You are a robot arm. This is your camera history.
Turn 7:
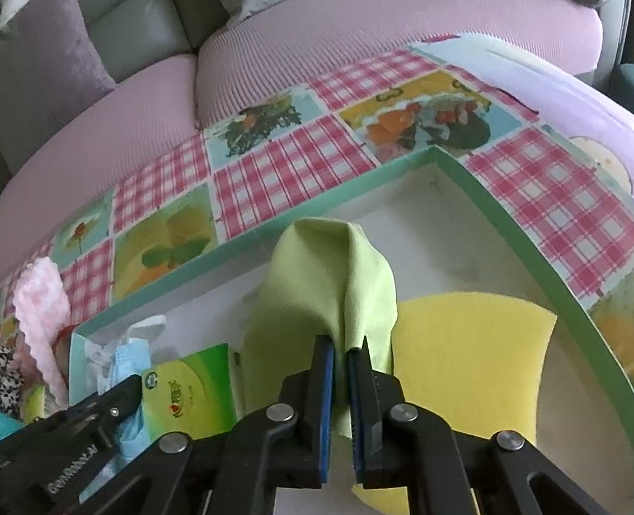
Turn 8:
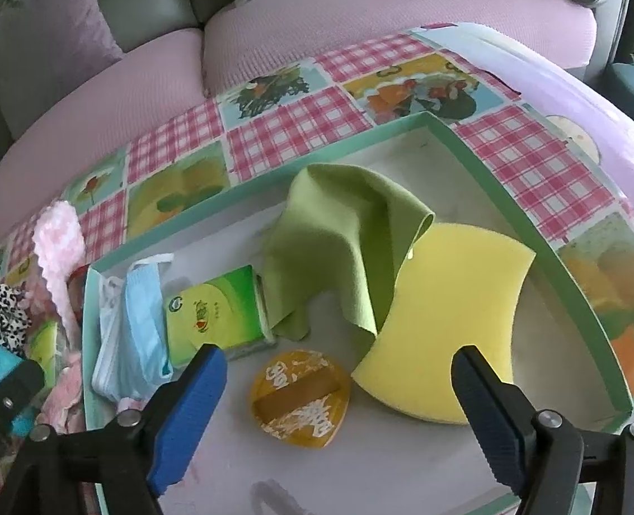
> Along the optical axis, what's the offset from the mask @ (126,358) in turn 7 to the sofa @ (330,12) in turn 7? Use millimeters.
About 298 mm.
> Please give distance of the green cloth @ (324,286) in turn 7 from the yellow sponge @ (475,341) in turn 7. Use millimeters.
Around 64 mm, point to point.
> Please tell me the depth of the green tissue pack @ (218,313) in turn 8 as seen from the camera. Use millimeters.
187 mm, roughly.
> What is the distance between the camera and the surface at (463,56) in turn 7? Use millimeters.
I'd estimate 292 mm.
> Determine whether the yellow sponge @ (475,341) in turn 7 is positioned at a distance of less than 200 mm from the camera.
Yep.
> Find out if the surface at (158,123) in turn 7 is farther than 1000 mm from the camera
Nope.
